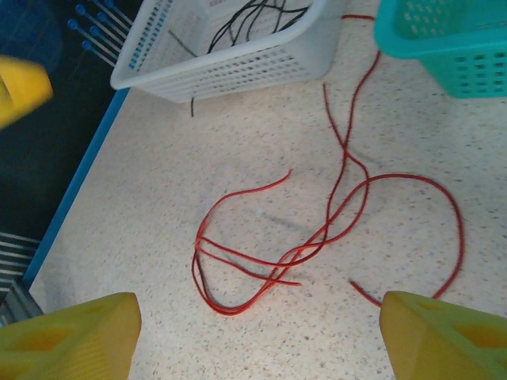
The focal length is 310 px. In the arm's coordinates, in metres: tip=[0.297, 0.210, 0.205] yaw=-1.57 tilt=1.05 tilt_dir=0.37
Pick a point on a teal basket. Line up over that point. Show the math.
Teal basket: pixel (456, 37)
Going straight down, the gripper lands at: (394, 334)
Gap right in the picture: about 0.089 m
Gap up in the picture: about 0.153 m
Picture right, in the arm's axes = (cos(yaw), sin(yaw)) = (cos(-1.57), sin(-1.57)) = (0.001, -1.000)
Picture up, in the arm's axes = (-sin(yaw), cos(yaw)) = (1.000, 0.001)
Move = gap right * picture right + gap up * picture up = 0.089 * (0.001, -1.000) + 0.153 * (1.000, 0.001) = (0.153, -0.089) m
Target = tip + move = (0.297, 0.210) + (0.153, -0.089) = (0.450, 0.121) m
Distance to move = sqrt(0.153^2 + (-0.089)^2) = 0.177 m
Lined up before moving (within 0.02 m)? 0.177 >= 0.02, so no
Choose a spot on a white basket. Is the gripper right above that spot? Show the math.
White basket: pixel (272, 69)
Going straight down, the gripper lands at: (394, 334)
Gap right in the picture: about -0.064 m
Gap up in the picture: about 0.275 m
Picture right, in the arm's axes = (cos(yaw), sin(yaw)) = (cos(-1.57), sin(-1.57)) = (0.001, -1.000)
Picture up, in the arm's axes = (-sin(yaw), cos(yaw)) = (1.000, 0.001)
Move = gap right * picture right + gap up * picture up = -0.064 * (0.001, -1.000) + 0.275 * (1.000, 0.001) = (0.275, 0.064) m
Target = tip + move = (0.297, 0.210) + (0.275, 0.064) = (0.572, 0.274) m
Distance to move = sqrt(0.275^2 + 0.064^2) = 0.282 m
Lined up (within 0.02 m)? 0.282 >= 0.02, so no
